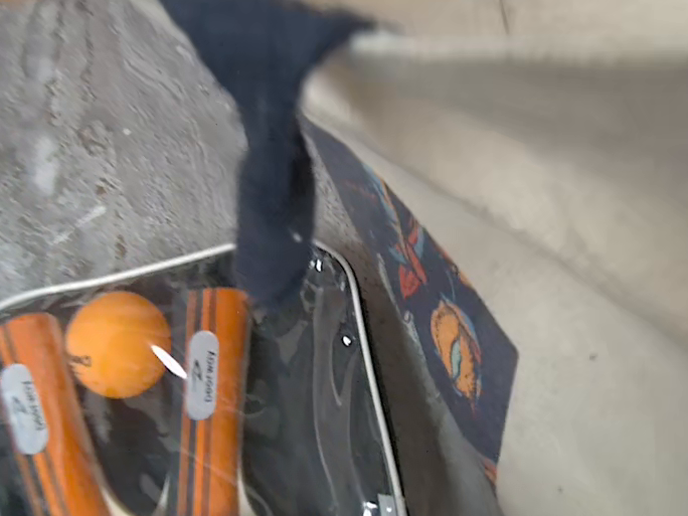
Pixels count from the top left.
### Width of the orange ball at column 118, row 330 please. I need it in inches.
1.5 inches.

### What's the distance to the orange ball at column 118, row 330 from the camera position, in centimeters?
26.6 centimeters.

